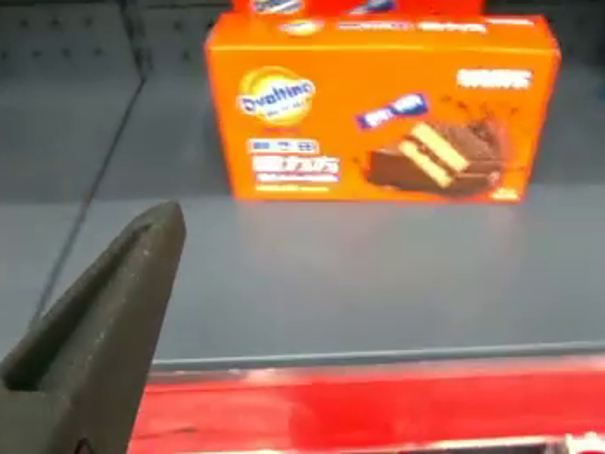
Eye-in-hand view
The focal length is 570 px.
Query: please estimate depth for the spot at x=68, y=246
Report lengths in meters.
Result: 0.335 meters
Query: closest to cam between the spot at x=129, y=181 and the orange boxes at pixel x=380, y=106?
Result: the orange boxes at pixel x=380, y=106
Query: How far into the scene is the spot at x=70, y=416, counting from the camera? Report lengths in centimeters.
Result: 7.8 centimeters
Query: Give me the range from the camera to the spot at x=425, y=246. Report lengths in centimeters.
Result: 30.9 centimeters
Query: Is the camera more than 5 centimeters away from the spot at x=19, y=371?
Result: yes
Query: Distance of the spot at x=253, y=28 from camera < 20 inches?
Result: yes
